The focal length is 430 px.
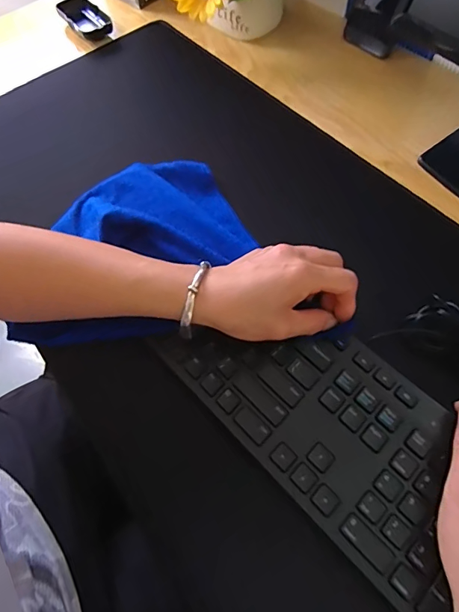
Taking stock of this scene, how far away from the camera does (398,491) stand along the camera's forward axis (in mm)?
335

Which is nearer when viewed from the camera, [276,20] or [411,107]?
[411,107]

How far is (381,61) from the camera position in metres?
0.57

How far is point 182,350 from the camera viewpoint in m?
0.38

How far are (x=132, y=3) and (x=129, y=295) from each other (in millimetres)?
584

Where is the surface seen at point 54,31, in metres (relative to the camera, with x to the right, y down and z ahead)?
(-0.309, -0.484, 0.681)

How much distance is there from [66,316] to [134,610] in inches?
11.65

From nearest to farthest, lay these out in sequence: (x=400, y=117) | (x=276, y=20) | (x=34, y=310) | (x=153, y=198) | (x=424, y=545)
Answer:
(x=424, y=545)
(x=34, y=310)
(x=153, y=198)
(x=400, y=117)
(x=276, y=20)

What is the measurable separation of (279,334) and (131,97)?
0.47 meters

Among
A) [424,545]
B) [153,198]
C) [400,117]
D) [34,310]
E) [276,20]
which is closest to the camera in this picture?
[424,545]

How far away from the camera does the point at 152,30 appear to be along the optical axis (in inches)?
23.97

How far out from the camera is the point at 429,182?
475 mm

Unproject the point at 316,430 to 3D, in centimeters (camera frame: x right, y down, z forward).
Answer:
(6.5, 9.1, 35.4)

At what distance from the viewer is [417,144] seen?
0.49m

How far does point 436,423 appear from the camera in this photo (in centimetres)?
35.2

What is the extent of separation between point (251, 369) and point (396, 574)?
15.8 centimetres

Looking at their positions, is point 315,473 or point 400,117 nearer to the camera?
point 315,473

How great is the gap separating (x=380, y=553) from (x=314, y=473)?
0.195 feet

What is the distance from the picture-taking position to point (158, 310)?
13.29 inches

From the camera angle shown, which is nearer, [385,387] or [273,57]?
[385,387]

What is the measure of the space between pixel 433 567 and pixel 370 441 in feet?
0.26

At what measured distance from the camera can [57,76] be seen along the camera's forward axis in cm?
57.4

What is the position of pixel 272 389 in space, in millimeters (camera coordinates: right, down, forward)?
(33, 63, 366)
